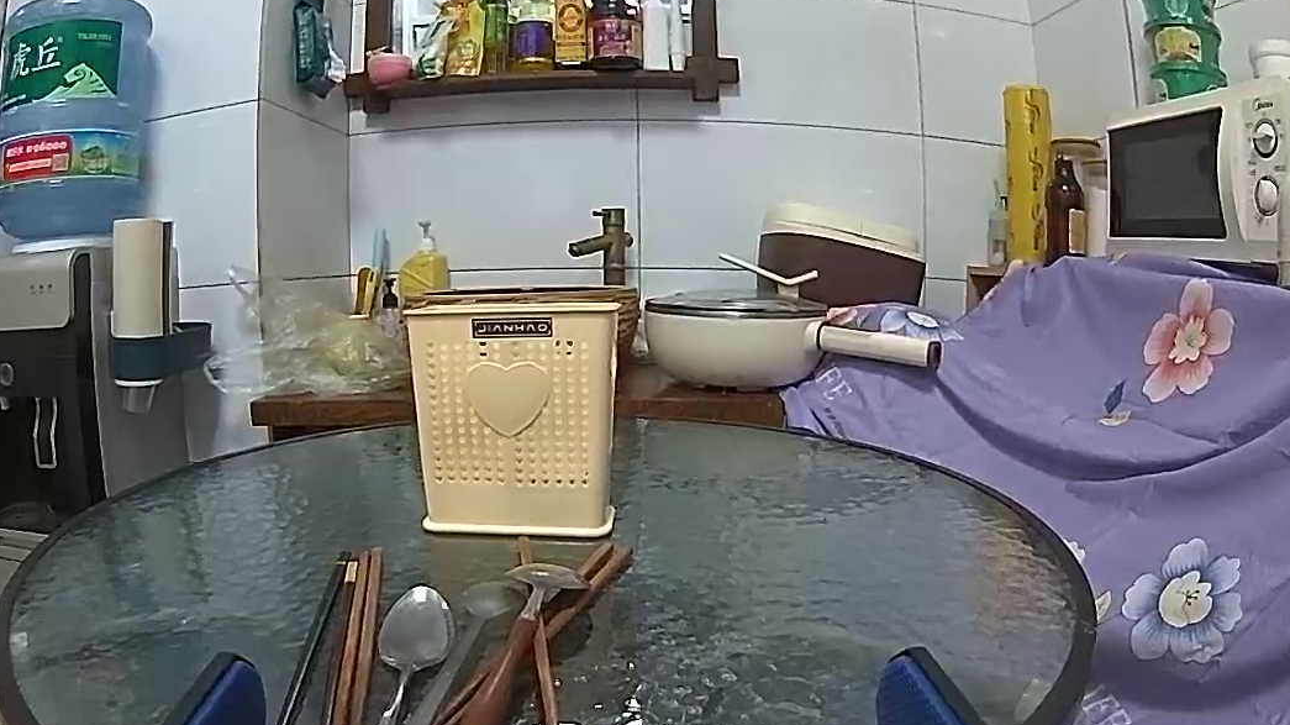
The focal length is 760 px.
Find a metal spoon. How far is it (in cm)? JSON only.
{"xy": [404, 667], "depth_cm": 33.4}
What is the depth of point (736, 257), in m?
1.33
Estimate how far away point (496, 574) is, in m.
0.46
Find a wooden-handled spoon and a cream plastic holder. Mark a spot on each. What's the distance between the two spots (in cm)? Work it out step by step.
Wooden-handled spoon: at (512, 662), depth: about 32.3 cm
Cream plastic holder: at (512, 416), depth: about 50.5 cm
Difference across the image: about 11.2 cm
Depth difference = 50.5 - 32.3 = 18.2 cm
Distance = sqrt(difference across the image^2 + depth difference^2) = sqrt(11.2^2 + 18.2^2) = 21.4 cm
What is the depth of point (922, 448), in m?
0.92
